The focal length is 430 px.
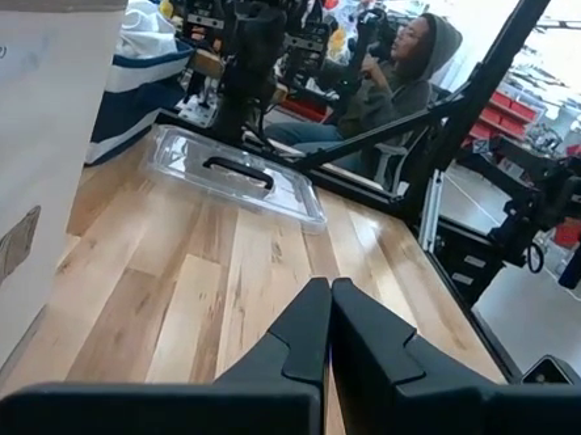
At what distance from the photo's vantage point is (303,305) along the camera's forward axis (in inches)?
3.41

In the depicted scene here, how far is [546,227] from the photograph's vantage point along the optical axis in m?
0.795

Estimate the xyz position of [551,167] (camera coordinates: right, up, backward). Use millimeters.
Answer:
(475, 92, -764)

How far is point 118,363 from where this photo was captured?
10.19 inches

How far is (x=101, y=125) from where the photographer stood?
0.434m

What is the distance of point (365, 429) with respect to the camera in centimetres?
7.2

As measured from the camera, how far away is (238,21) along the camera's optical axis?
518 millimetres

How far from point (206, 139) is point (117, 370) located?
0.495 meters

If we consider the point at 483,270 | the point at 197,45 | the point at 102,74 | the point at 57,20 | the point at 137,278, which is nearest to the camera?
the point at 57,20

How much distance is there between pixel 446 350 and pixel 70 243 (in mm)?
388

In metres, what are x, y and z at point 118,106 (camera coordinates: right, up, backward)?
(-0.180, 0.116, -0.447)

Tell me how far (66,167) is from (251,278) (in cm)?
23.2

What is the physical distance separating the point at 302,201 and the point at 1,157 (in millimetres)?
513

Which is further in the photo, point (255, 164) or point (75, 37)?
point (255, 164)

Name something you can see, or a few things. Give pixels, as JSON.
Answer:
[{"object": "person", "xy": [399, 66]}]

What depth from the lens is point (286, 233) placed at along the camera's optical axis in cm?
53.5

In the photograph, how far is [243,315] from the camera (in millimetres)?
355

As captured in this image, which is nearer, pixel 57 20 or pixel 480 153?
pixel 57 20
